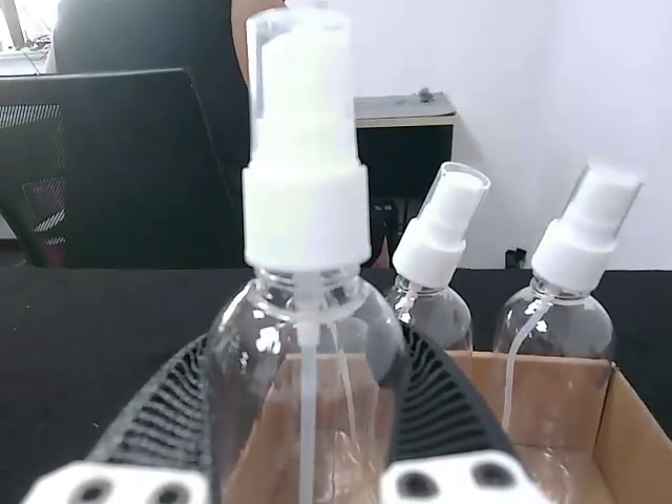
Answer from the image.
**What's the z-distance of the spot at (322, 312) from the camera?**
9.6cm.

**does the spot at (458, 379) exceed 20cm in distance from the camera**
No.

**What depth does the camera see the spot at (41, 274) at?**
43.7cm.

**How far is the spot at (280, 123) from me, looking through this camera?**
8.9cm.

